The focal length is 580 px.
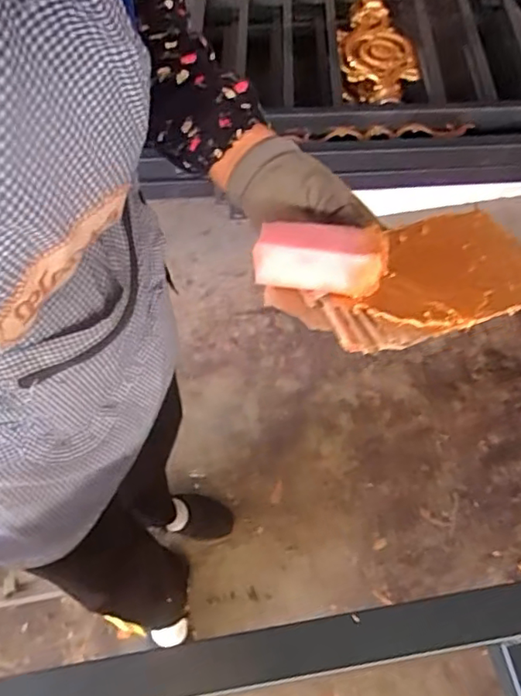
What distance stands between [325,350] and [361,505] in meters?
0.44

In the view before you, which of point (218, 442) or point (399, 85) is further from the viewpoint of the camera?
point (399, 85)

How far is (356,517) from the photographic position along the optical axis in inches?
50.92

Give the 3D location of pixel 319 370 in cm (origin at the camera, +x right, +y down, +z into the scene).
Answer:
(15.4, 5.9, 152.2)

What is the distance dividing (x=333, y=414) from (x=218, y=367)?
13.35 inches

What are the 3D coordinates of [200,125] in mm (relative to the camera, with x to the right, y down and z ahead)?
(-47, -174, 456)

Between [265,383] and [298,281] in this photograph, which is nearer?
[298,281]

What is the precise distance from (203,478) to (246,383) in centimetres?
28.5

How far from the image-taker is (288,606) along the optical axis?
3.915 feet

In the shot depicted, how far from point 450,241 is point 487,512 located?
3.441 feet

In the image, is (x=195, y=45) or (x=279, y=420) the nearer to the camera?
(x=195, y=45)

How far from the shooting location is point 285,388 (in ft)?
4.88

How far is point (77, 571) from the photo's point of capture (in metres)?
0.84

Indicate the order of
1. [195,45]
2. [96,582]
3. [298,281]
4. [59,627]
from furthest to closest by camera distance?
[59,627] → [96,582] → [195,45] → [298,281]

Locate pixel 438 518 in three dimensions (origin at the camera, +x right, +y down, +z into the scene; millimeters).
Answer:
(402, 384, 1310)

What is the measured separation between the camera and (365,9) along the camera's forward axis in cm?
189.4

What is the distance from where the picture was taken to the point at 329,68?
177.7 cm

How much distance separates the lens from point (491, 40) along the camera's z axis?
186.4 centimetres

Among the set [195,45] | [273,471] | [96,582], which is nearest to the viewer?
[195,45]

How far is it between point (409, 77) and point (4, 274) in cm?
167.6

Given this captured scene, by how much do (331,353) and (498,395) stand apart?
0.43 metres

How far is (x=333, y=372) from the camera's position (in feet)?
4.96

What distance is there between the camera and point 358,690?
111.5 cm
